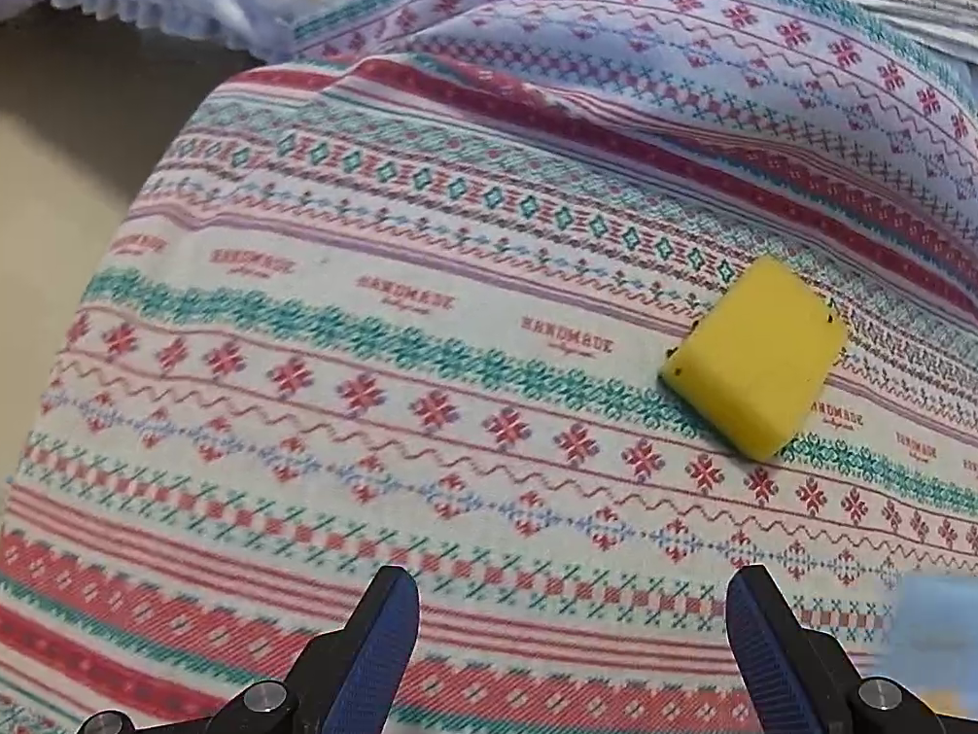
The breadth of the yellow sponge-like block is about sixty millimetres.
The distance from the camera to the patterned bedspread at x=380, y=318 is two hundred twenty-eight millimetres.
